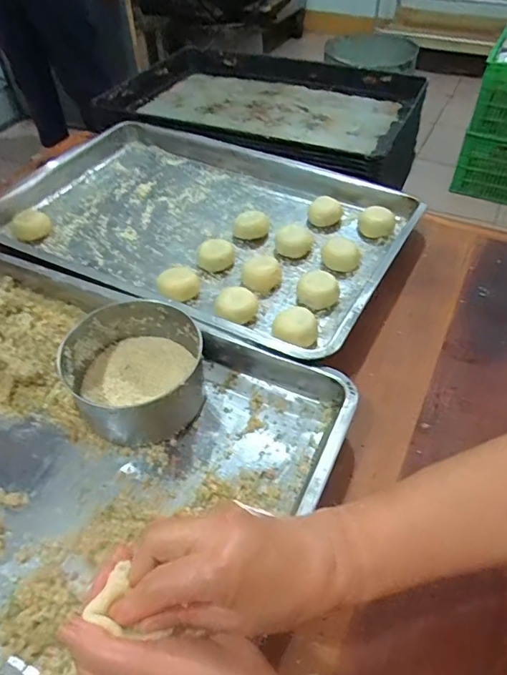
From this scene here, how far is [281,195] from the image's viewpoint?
81.7 centimetres

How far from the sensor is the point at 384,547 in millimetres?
311

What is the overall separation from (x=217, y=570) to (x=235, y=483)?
0.20 meters

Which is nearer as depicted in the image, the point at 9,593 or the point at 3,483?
the point at 9,593

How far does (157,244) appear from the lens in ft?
2.44

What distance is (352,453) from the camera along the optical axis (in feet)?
1.64

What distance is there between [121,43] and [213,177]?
149.6 cm

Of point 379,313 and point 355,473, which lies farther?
point 379,313

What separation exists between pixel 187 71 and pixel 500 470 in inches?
45.84

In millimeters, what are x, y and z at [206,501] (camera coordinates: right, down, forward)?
(-44, 155, 459)

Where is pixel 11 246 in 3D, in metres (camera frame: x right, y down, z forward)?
(-0.335, -0.126, 0.674)

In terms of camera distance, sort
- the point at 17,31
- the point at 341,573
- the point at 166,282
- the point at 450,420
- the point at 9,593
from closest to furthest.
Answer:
the point at 341,573, the point at 9,593, the point at 450,420, the point at 166,282, the point at 17,31

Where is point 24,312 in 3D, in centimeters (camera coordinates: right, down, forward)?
(-28.9, -3.1, 61.6)

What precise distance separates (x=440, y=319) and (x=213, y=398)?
0.32m

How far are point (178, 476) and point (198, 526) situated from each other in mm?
200

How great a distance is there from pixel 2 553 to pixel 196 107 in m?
0.95

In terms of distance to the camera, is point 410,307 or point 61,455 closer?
point 61,455

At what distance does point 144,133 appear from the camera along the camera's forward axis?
914mm

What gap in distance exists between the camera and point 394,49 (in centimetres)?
177.9

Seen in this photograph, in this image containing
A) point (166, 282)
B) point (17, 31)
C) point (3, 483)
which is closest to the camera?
point (3, 483)

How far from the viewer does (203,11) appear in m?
1.88

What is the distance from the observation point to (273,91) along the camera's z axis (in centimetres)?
110.0

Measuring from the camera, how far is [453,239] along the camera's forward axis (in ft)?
2.46
